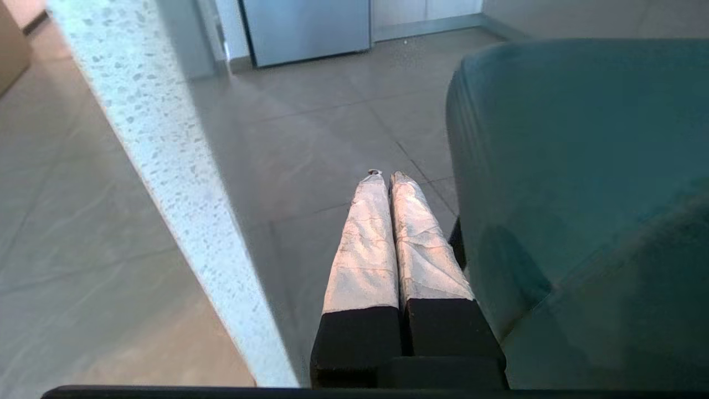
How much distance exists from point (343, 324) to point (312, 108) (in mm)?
1521

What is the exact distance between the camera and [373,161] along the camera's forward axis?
125.8 cm

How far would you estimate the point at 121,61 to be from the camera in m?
0.161

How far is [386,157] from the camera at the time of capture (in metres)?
1.277

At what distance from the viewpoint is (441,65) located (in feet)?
6.028

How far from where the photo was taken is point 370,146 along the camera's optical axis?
4.362ft

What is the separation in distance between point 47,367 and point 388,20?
1.951m

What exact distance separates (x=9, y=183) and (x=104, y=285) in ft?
2.266

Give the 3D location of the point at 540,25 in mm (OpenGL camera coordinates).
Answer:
(881, 851, -1698)

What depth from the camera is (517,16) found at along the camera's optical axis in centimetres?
182.2

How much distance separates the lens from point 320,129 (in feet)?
4.631

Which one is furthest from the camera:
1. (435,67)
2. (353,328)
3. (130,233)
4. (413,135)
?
(435,67)

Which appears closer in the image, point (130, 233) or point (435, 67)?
point (130, 233)

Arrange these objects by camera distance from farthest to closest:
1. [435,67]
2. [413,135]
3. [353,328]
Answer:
[435,67], [413,135], [353,328]

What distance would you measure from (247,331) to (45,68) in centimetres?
234.7

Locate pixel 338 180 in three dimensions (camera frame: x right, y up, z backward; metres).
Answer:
(-0.055, 0.077, -1.187)

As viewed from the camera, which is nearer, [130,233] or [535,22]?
[130,233]

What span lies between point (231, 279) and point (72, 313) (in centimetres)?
82.3

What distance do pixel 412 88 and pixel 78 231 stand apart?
1376 millimetres

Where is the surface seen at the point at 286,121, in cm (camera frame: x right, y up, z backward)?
(-28.0, 33.8, -145.9)

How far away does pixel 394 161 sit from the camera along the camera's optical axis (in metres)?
1.260

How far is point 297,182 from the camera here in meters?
1.183

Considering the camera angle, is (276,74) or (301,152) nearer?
(301,152)
